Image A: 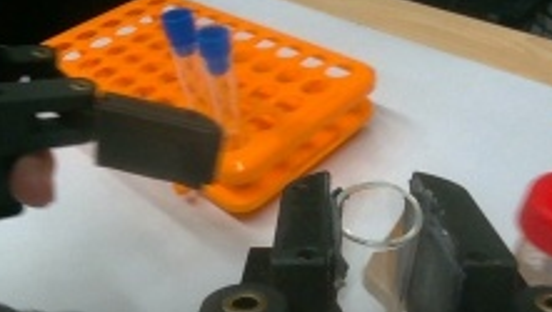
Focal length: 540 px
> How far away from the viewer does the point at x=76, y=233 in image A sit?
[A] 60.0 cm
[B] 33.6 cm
[B]
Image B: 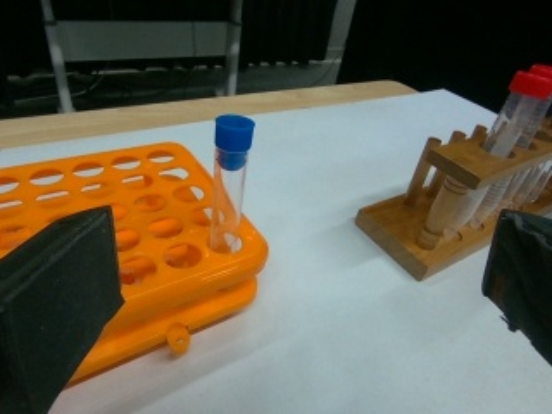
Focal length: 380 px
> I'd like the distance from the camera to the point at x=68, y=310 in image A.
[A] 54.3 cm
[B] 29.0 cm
[B]
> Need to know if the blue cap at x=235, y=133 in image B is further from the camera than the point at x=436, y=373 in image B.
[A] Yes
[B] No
[B]
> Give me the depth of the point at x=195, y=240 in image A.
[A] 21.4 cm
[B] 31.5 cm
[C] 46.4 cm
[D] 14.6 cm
[B]
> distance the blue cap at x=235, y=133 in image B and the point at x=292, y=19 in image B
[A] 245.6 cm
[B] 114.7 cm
[A]
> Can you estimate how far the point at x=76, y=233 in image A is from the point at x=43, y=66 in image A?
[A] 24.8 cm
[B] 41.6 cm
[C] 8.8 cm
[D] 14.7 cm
[D]
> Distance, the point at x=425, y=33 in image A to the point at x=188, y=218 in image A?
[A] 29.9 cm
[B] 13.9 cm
[A]
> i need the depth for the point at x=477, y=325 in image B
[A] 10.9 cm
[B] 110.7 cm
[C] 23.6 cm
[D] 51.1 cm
[C]
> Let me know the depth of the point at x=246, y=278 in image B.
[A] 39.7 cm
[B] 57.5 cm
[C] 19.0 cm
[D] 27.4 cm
[C]
